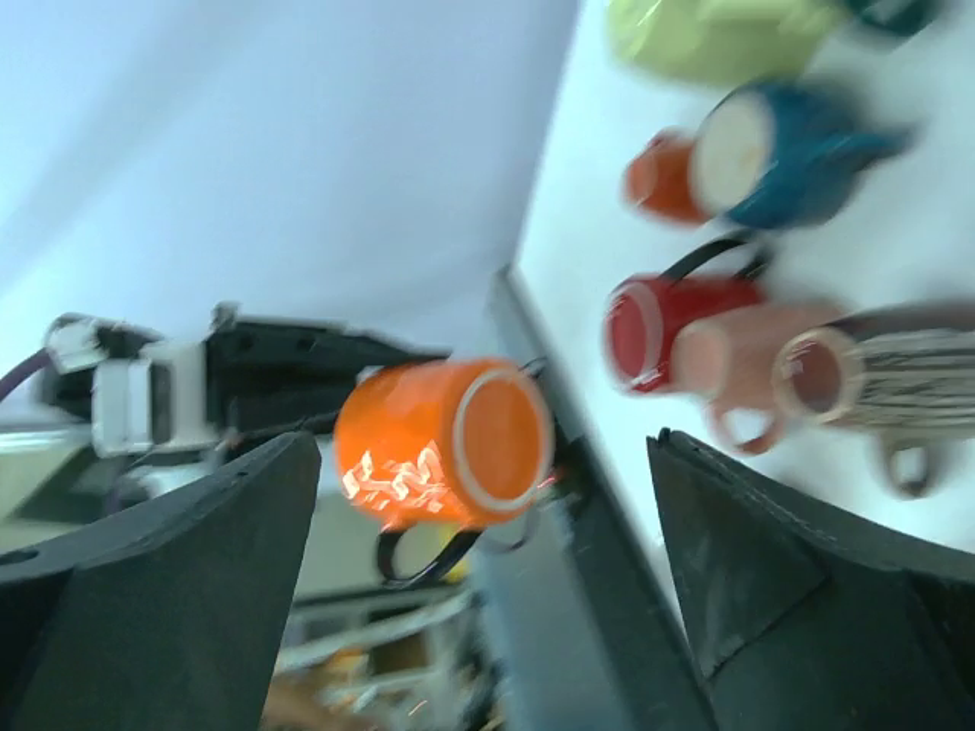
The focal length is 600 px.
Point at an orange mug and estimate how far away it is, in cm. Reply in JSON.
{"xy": [445, 440], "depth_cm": 27.1}
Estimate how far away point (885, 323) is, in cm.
26.1
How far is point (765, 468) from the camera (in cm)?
39.8
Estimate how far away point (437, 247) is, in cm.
87.1
